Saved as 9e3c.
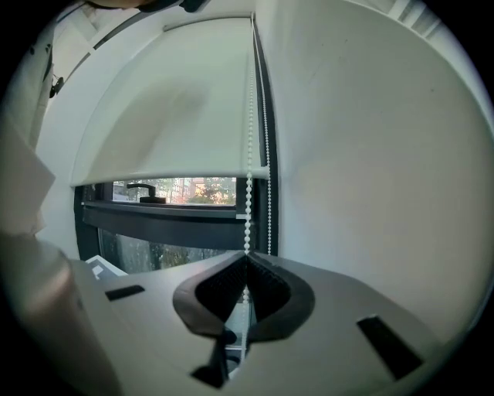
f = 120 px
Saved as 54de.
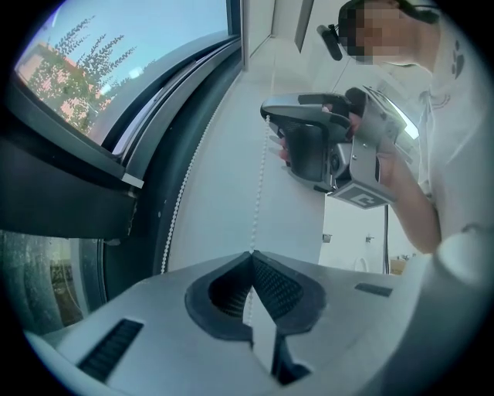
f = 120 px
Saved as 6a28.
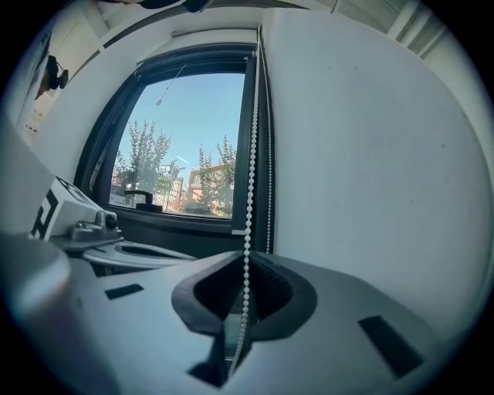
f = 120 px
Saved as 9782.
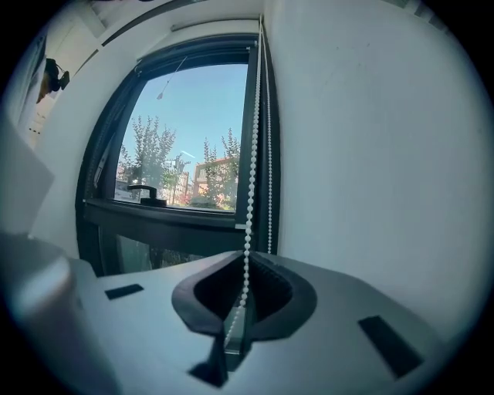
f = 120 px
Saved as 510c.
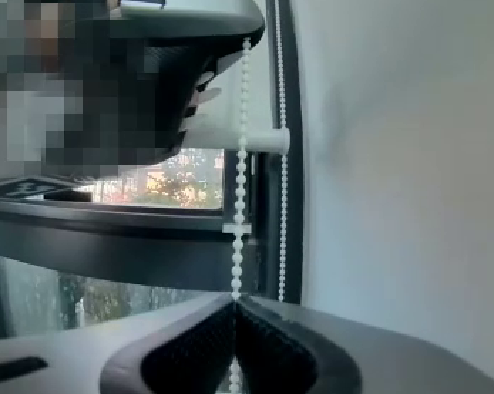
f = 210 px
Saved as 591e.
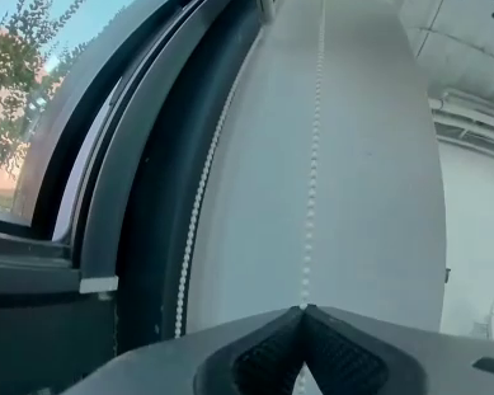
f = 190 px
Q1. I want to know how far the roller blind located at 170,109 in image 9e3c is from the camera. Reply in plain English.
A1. The roller blind located at 170,109 in image 9e3c has a depth from the camera of 21.2cm.

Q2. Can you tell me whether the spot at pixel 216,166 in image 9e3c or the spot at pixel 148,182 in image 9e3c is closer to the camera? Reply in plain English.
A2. Of the spot at pixel 216,166 in image 9e3c and the spot at pixel 148,182 in image 9e3c, the shallower in depth is the spot at pixel 216,166 in image 9e3c.

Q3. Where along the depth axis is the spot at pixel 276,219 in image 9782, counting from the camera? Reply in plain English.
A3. Measured from the camera, the spot at pixel 276,219 in image 9782 is 20.0cm away.

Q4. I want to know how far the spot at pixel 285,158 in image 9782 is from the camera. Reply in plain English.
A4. From where the picture was taken, the spot at pixel 285,158 in image 9782 is about 19.8cm away.

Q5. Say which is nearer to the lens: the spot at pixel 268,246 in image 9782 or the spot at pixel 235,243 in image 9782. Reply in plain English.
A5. Depth-wise, of the spot at pixel 268,246 in image 9782 and the spot at pixel 235,243 in image 9782, the nearer is the spot at pixel 268,246 in image 9782.

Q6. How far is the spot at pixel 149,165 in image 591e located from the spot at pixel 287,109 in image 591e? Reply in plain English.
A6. From the spot at pixel 149,165 in image 591e to the spot at pixel 287,109 in image 591e it is 14.3cm.

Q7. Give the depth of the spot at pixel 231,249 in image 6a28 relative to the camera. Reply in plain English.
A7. The spot at pixel 231,249 in image 6a28 appears at a camera distance of 24.4cm.

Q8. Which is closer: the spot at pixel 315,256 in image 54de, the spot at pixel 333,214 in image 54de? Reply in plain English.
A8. Between the spot at pixel 315,256 in image 54de and the spot at pixel 333,214 in image 54de, the one that comes first in depth is the spot at pixel 315,256 in image 54de.

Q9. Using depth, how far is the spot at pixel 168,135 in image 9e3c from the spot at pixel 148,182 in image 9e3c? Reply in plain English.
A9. distance from the spot at pixel 168,135 in image 9e3c to the spot at pixel 148,182 in image 9e3c is roughly 22.6cm

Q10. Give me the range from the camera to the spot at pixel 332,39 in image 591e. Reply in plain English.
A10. The distance between the lens and the spot at pixel 332,39 in image 591e is 20.5cm.

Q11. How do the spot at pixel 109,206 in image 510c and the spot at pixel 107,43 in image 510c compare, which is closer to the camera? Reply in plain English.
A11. Looking at the spot at pixel 109,206 in image 510c and the spot at pixel 107,43 in image 510c, the camera sits closer to the spot at pixel 107,43 in image 510c.

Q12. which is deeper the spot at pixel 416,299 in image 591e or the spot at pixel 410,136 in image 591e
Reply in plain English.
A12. Of the spot at pixel 416,299 in image 591e and the spot at pixel 410,136 in image 591e, the one farther from the camera is the spot at pixel 410,136 in image 591e.

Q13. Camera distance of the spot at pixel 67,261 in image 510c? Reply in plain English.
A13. Relative to the camera, the spot at pixel 67,261 in image 510c sits at a depth of 23.5cm.

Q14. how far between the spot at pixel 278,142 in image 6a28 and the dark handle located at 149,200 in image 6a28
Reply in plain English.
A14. The actual distance between the spot at pixel 278,142 in image 6a28 and the dark handle located at 149,200 in image 6a28 is close to 44.3cm.

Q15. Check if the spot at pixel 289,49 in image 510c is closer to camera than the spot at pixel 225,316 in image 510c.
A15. no

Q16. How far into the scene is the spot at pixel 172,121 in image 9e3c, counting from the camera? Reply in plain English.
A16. The depth of the spot at pixel 172,121 in image 9e3c is 20.9cm.

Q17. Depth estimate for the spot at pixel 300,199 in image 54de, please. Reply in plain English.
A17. The z-distance from the camera to the spot at pixel 300,199 in image 54de is 16.6cm.

